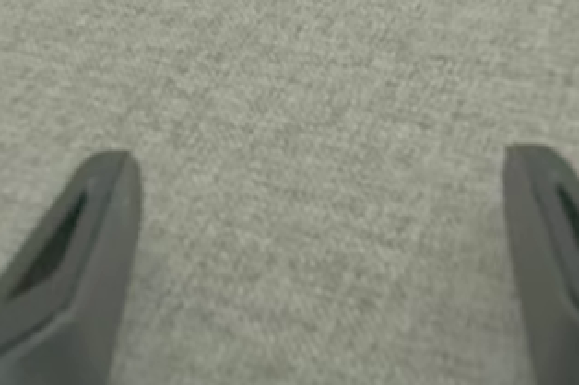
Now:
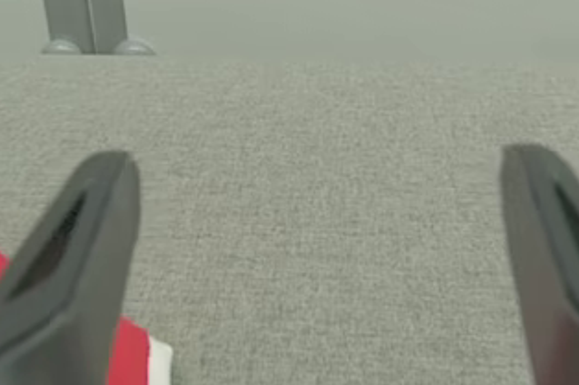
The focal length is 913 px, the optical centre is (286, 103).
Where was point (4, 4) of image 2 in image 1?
out of view
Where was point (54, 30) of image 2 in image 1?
out of view
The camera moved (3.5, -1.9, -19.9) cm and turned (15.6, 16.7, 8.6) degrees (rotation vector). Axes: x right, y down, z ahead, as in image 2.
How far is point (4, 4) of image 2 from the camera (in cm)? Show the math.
Match in image 1: out of view, so can't triangulate
Depth by eye ≈ 81.1 cm
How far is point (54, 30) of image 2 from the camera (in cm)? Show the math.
Match in image 1: out of view, so can't triangulate
Depth by eye ≈ 82.2 cm
